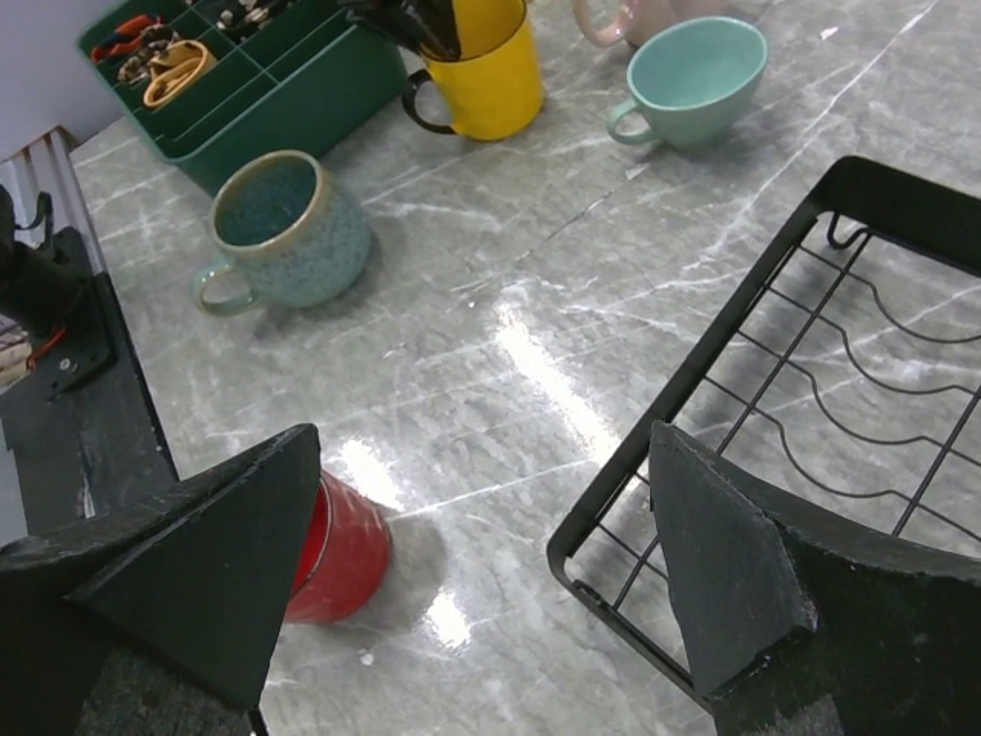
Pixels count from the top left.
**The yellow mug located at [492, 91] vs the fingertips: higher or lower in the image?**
higher

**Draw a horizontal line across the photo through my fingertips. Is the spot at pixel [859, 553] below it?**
yes

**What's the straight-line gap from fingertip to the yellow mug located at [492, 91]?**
~39.1 cm

